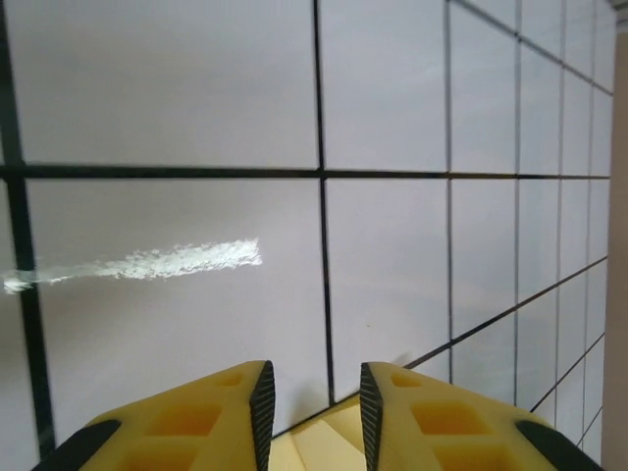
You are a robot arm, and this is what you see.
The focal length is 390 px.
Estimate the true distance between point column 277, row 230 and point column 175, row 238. ~38 mm
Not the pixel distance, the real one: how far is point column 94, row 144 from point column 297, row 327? Approximately 93 mm.
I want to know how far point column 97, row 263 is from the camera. I'd estimate 104 mm.
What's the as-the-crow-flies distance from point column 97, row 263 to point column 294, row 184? 72 mm
